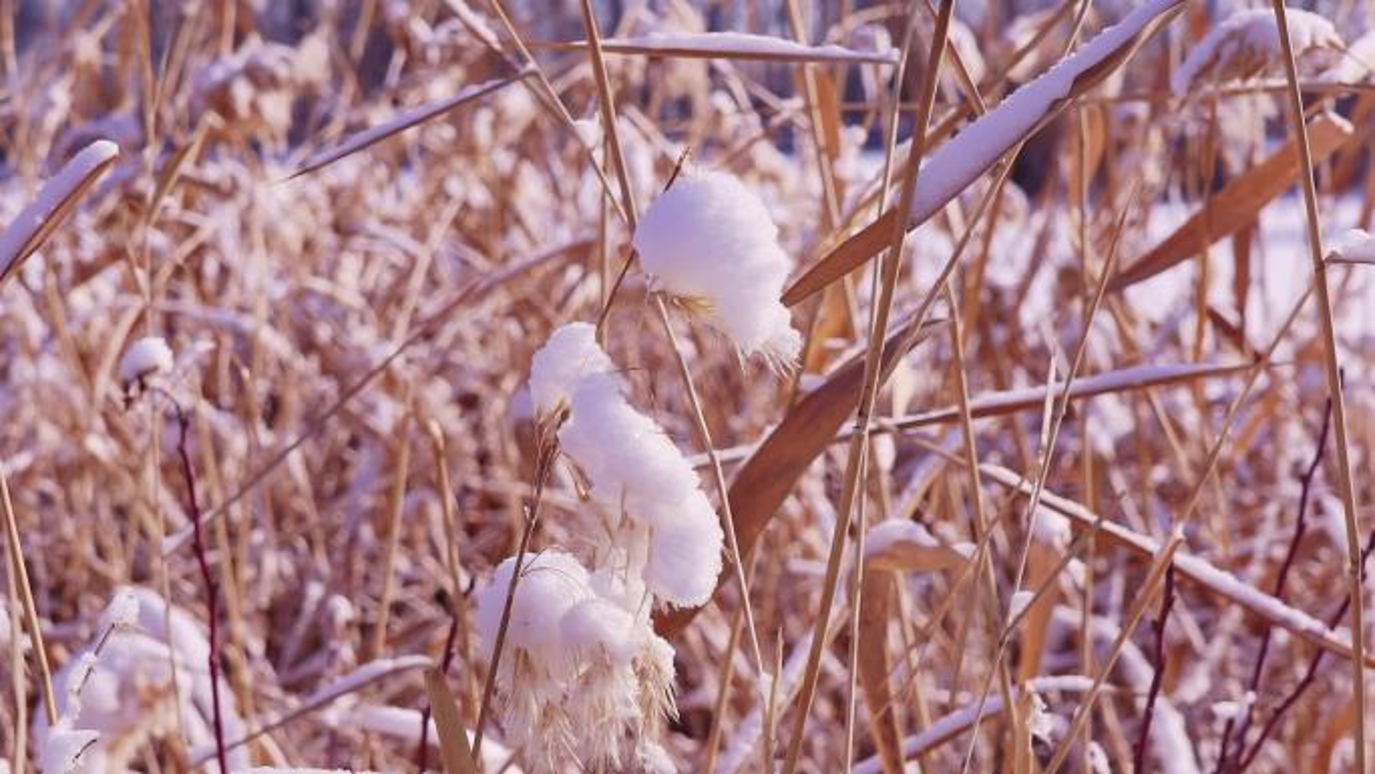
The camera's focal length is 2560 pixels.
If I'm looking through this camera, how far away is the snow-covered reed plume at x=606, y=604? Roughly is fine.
106 cm
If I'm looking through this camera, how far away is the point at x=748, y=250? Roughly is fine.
102 cm
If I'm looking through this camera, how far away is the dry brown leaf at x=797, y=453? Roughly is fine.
133 cm
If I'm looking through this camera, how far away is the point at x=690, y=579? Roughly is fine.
101 cm
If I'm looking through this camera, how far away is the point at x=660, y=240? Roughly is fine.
101 cm
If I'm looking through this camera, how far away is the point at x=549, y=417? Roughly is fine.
103 cm
